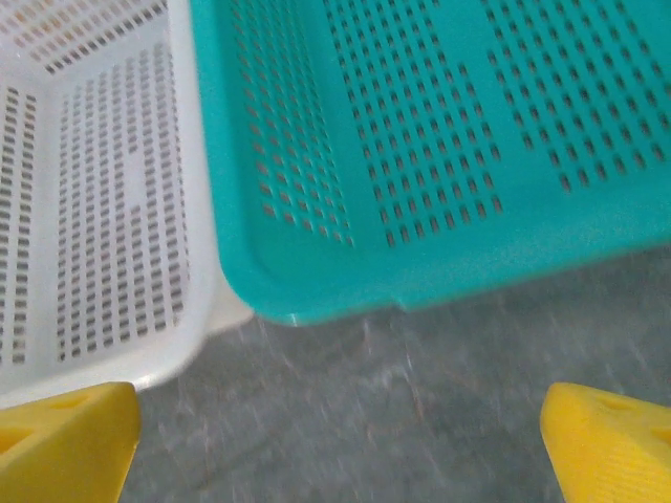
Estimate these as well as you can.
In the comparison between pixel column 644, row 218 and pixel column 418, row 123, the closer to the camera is pixel column 644, row 218.
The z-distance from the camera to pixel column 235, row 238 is 6.1 inches.
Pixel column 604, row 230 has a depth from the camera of 4.5 inches.
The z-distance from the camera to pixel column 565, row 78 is 9.1 inches.
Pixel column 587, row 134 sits 8.6 inches from the camera.
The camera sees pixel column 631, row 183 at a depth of 8.0 inches.
